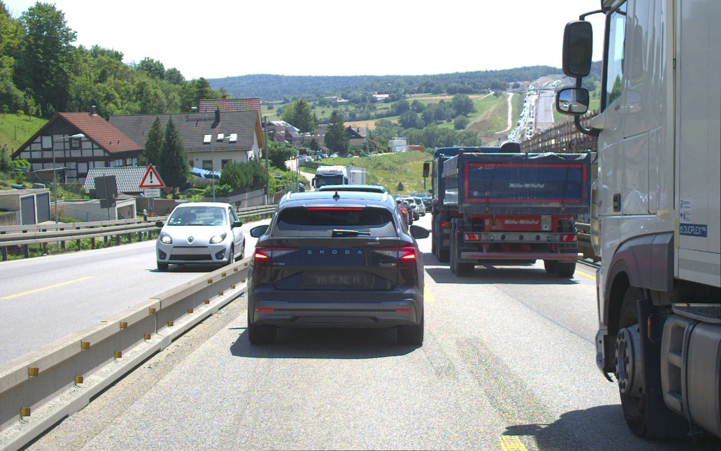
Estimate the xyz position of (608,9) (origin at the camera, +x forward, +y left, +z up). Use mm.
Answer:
(8742, -1704, 1423)

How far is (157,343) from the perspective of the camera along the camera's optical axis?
491 inches

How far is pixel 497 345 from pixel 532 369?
6.10ft

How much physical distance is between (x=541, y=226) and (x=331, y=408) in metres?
15.9

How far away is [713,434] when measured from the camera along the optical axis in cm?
656

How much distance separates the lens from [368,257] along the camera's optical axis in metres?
12.3

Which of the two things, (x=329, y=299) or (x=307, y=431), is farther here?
(x=329, y=299)

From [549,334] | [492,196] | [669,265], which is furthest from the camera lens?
[492,196]

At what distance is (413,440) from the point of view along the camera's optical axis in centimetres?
820

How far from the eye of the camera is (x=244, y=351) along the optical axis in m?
13.0

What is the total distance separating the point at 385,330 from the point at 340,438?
4342 millimetres

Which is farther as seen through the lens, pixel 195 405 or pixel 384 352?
pixel 384 352

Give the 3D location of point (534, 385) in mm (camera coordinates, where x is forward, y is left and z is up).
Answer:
(10582, -1447, -1346)

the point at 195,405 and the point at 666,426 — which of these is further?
the point at 195,405

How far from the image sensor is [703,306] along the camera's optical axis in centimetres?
690

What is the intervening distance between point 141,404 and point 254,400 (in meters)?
0.87

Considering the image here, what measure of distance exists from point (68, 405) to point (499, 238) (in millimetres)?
16813

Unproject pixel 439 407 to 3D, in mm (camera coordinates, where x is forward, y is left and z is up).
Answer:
(9484, -598, -1365)

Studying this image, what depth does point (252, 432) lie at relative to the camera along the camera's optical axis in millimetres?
8389

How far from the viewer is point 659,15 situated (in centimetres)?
787

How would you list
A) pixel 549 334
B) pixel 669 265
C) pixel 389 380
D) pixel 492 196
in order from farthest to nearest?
pixel 492 196 → pixel 549 334 → pixel 389 380 → pixel 669 265

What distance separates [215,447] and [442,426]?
161 centimetres

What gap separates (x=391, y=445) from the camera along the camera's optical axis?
804cm
